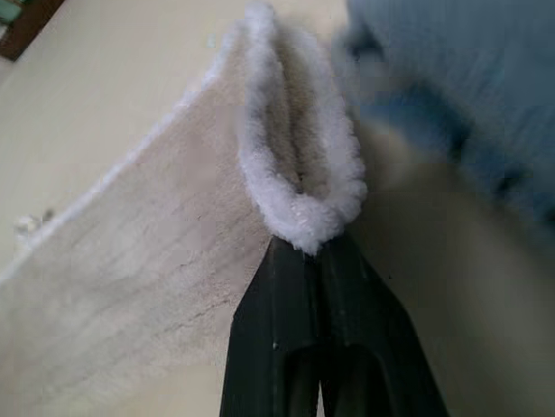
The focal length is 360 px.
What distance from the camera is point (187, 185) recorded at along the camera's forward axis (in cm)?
13.4

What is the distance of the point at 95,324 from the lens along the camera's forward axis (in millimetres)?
158

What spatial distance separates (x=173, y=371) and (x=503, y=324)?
0.334 ft

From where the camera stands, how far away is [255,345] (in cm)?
6.0

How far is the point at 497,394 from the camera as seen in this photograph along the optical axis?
0.258 ft

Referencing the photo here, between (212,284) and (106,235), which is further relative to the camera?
(106,235)

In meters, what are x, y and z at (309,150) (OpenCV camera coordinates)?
(0.008, -0.015, 0.094)

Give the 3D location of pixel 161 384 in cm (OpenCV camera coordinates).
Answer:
(-4.2, 6.4, 12.7)

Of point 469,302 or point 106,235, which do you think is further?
point 106,235

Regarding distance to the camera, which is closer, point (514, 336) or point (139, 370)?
point (514, 336)

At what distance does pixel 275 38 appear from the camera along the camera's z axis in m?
0.121

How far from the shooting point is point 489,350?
0.266ft

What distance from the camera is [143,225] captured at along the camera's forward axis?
5.88 inches

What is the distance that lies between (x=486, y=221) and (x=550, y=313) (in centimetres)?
2.3

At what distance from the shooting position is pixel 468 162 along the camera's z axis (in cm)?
8.3

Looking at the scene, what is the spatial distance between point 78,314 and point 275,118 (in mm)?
142

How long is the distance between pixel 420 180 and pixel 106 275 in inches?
5.48

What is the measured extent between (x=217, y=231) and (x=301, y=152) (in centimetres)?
4.1

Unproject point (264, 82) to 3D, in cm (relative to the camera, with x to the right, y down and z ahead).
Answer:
(-0.4, -3.6, 10.2)

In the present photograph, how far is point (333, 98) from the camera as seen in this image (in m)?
0.099

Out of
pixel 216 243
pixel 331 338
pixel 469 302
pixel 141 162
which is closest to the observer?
pixel 331 338

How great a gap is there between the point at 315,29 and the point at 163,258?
0.321 feet

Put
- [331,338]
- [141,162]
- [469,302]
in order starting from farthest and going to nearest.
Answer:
[141,162] → [469,302] → [331,338]
